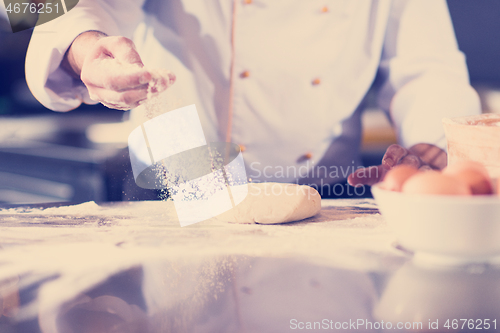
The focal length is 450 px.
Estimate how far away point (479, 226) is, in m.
0.463
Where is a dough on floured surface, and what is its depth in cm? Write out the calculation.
Position in the image: (275, 204)
Edges: (217, 217), (320, 197)
Span in the image = √((320 − 217)² + (217 − 197)²) = 105 px
Physical span ≈ 17.0 cm
Distance = focal length × physical span / span in the image = 450 × 17.0 / 105 = 72.9 cm
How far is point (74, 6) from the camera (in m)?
0.995
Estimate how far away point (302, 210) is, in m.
0.733
